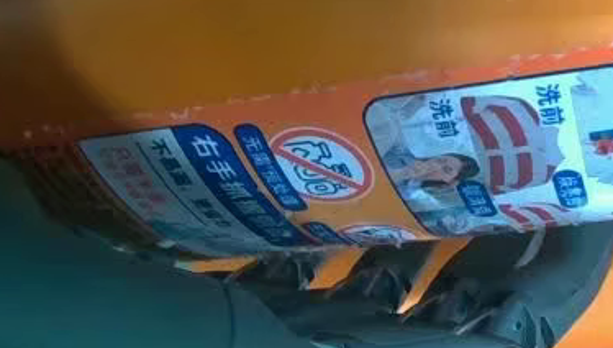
What's the distance to the surface at (x=476, y=10) from the camera position? Reply in plain English.
=> The distance from the camera to the surface at (x=476, y=10) comes out to 3.9 in.
What's the distance to the surface at (x=454, y=22) from the camera position? Reply in plain English.
=> The scene depth at the surface at (x=454, y=22) is 3.9 in.
Is the surface at (x=585, y=28) at less than 3 in from the camera?
=> no
How far is the surface at (x=605, y=38) from where the picture was taken? Reply in plain English.
=> As far as I can tell, the surface at (x=605, y=38) is 3.7 in from the camera.
If I'm looking through this camera, how far away is the surface at (x=500, y=7)? Reply in plain English.
=> The distance from the camera to the surface at (x=500, y=7) is 3.8 in.
Judge whether the surface at (x=435, y=25) lies more than 6 in away from the camera.
=> no
